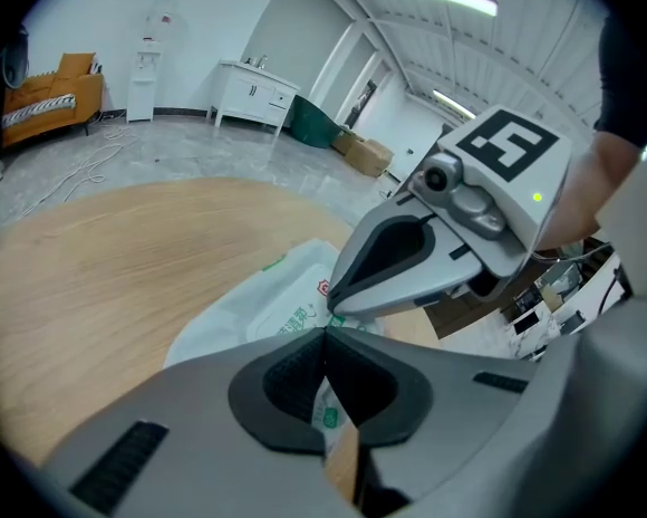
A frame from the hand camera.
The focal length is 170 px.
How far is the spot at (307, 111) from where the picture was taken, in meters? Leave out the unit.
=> 1.997
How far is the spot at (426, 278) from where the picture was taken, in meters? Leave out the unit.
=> 0.097
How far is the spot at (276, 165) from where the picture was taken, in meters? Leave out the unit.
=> 1.420
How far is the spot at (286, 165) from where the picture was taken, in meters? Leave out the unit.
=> 1.526
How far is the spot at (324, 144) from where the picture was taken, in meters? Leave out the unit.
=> 2.723
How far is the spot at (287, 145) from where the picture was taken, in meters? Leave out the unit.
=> 2.010
